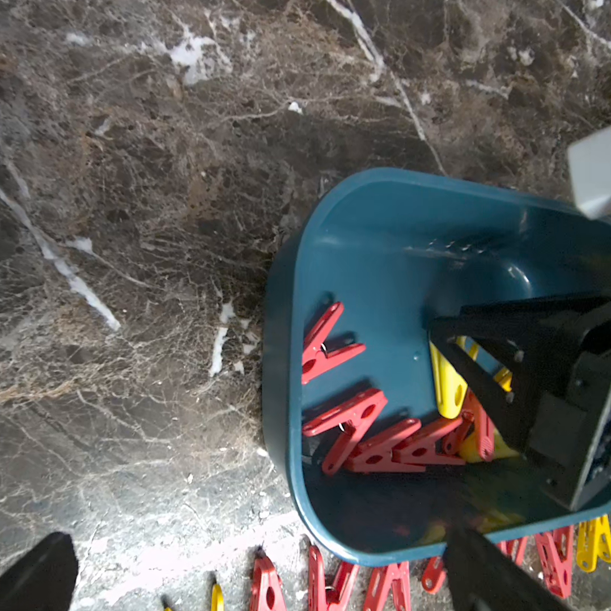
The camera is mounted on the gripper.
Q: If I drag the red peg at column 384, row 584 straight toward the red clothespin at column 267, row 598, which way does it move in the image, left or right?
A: left
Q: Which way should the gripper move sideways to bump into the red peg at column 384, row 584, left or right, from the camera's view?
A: right
